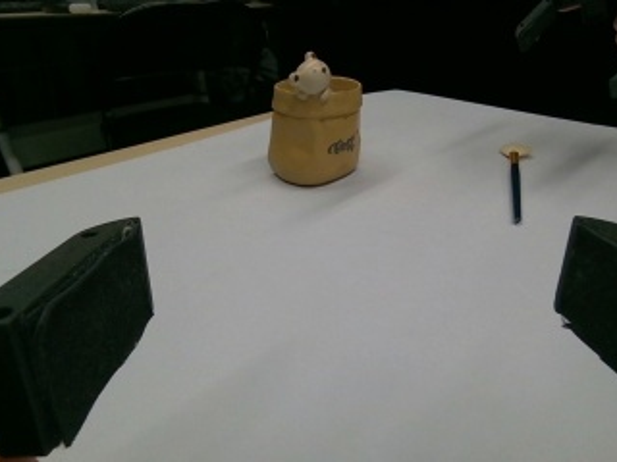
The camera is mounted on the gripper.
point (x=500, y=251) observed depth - 27.2 centimeters
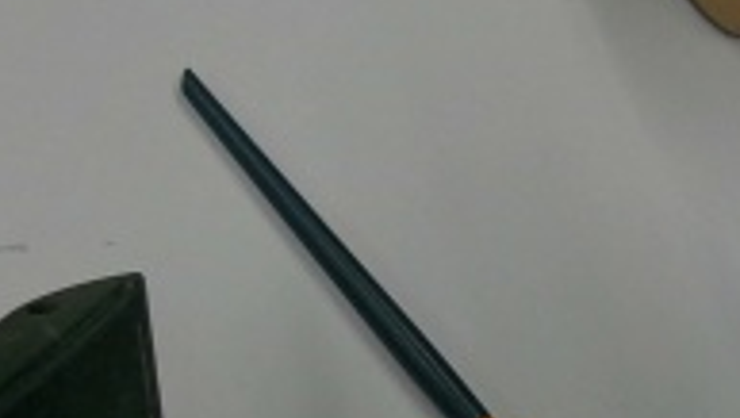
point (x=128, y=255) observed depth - 19.0 centimeters
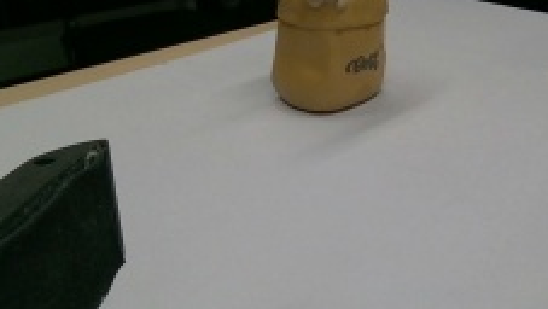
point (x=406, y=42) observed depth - 50.4 centimeters
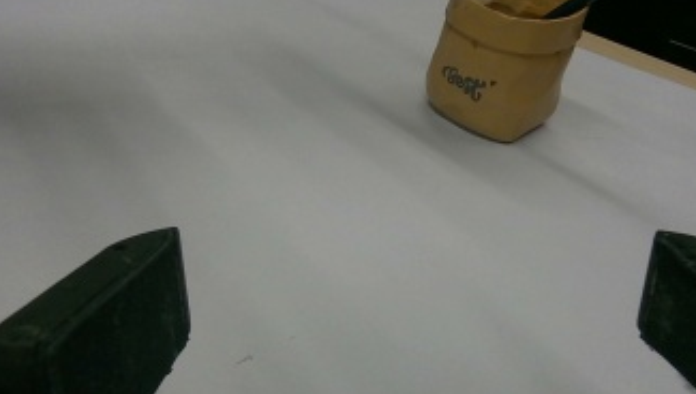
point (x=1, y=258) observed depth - 21.1 centimeters
